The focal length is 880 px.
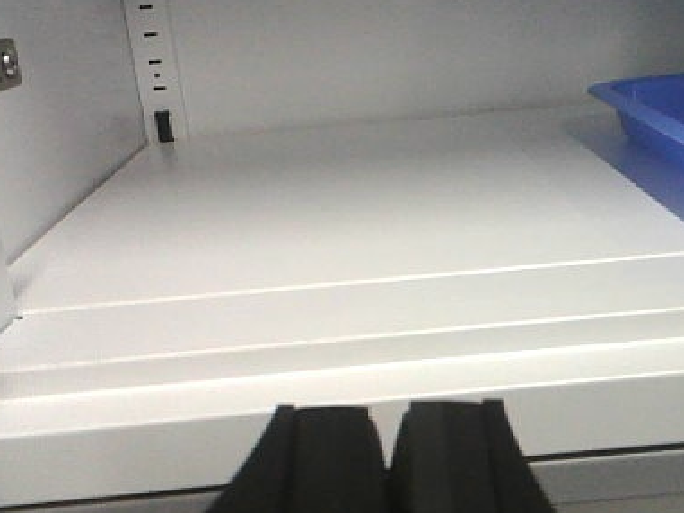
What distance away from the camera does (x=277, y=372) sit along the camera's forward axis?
0.957 feet

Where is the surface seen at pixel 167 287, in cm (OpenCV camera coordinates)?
(-7.1, 1.3, 36.5)

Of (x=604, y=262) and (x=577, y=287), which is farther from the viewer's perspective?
(x=604, y=262)

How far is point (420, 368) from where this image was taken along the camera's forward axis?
0.285 meters

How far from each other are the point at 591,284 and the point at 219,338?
5.33 inches

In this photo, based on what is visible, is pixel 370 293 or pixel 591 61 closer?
pixel 370 293

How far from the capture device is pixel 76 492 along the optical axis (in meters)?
0.277

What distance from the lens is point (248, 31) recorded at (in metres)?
0.667

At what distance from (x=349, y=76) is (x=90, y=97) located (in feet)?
0.677

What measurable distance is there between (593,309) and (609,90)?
0.769 feet

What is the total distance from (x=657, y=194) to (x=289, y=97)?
1.120ft

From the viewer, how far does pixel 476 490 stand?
0.093 meters

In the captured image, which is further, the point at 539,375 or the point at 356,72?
the point at 356,72

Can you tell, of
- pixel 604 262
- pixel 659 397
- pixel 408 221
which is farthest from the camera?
pixel 408 221

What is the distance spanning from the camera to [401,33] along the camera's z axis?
667mm

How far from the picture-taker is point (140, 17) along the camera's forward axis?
661 millimetres

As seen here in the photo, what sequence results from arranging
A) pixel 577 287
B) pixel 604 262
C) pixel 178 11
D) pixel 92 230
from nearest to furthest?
pixel 577 287 → pixel 604 262 → pixel 92 230 → pixel 178 11

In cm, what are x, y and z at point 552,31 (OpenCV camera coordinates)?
(16.1, -17.3, 66.6)

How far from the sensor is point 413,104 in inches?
26.91

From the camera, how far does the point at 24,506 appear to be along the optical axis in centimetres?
28.5

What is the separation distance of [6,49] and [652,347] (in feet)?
0.784

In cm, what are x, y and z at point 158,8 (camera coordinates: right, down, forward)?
(-13.5, -18.5, 65.9)

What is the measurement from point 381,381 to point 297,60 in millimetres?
439
